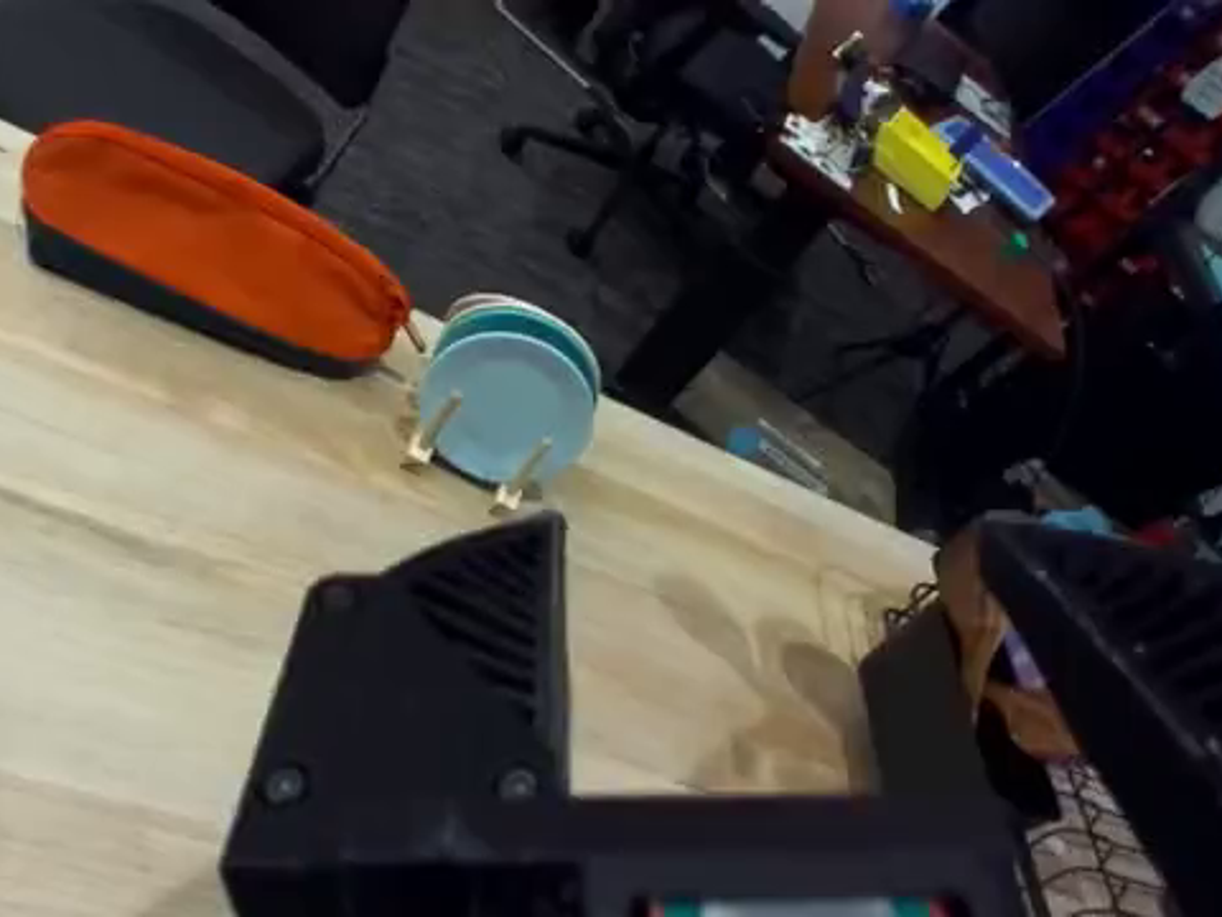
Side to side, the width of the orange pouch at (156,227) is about 0.104 m.
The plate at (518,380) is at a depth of 0.593 m.
